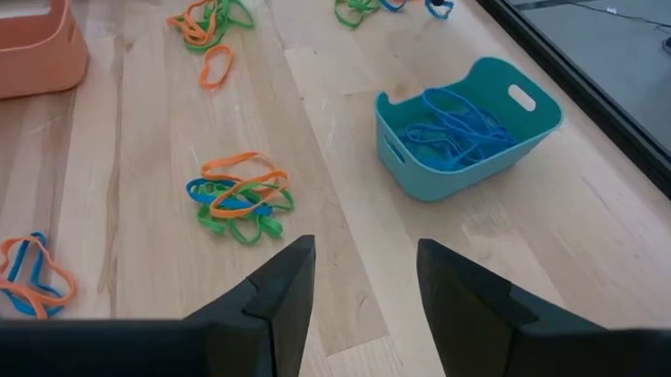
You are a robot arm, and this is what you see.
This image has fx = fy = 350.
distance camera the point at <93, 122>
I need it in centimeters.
Around 35.3 cm.

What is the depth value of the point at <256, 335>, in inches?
Somewhere near 2.0 in.

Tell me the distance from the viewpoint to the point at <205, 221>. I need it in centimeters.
Its depth is about 28.6 cm.

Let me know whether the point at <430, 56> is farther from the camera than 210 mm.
yes

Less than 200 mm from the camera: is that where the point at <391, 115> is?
no

